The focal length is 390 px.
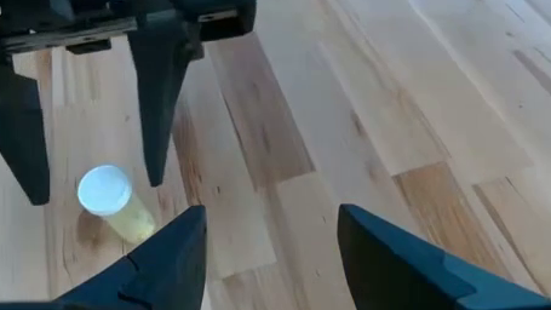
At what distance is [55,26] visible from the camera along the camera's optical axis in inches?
6.88

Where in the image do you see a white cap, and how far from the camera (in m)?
(104, 191), 0.190 m

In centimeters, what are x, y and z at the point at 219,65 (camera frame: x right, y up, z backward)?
(-4.6, 7.2, -31.3)

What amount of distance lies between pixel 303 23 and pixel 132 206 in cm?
21.6

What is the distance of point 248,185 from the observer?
0.259m

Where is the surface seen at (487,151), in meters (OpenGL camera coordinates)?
(0.139, 0.002, -0.272)

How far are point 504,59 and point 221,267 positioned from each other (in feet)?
0.857

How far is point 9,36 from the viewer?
171 millimetres

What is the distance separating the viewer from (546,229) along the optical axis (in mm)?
246

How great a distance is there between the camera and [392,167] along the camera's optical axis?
26.6 cm

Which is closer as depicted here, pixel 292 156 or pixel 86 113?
pixel 292 156

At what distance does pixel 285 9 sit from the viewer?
346mm

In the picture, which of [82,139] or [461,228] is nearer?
[461,228]

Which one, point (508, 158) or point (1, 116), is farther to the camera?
point (508, 158)

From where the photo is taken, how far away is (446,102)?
29.3 centimetres

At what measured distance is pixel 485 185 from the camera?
26.0cm

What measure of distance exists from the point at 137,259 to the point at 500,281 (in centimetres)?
6.2

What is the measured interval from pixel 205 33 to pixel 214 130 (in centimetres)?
9.1
